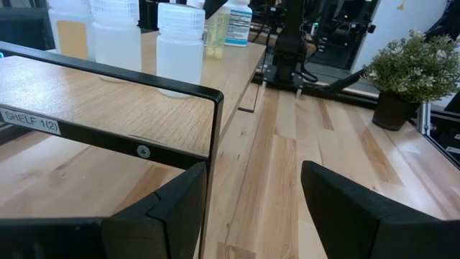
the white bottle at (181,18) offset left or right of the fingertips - Left 43 mm.
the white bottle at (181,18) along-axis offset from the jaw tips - 66 mm.
